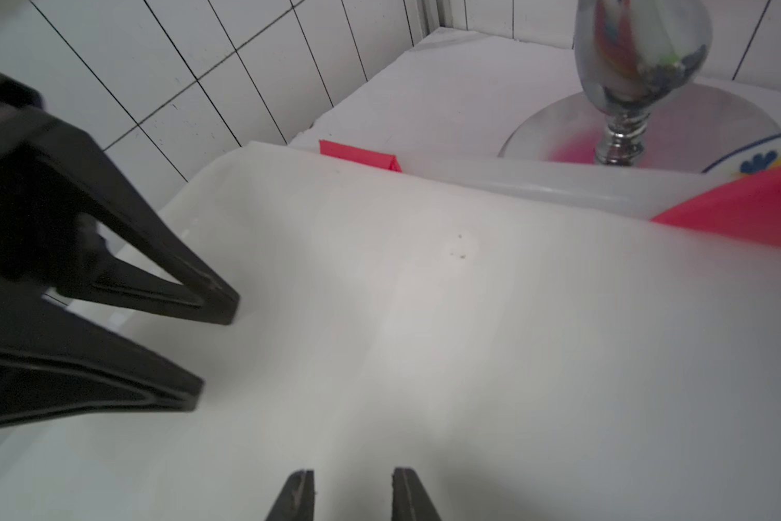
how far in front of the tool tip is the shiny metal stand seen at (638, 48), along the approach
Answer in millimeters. Roughly 134 mm.
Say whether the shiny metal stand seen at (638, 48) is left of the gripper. no
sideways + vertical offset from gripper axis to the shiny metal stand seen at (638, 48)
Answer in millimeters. Right by 133 mm, up by 109 mm.
